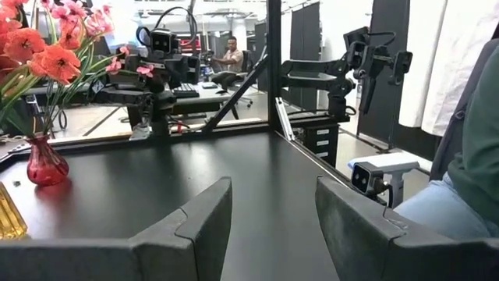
left-right and up-down from the tool axis to the yellow vase: 34 cm to the left, then 17 cm down
the yellow vase approach-axis distance ahead of gripper: 19 cm
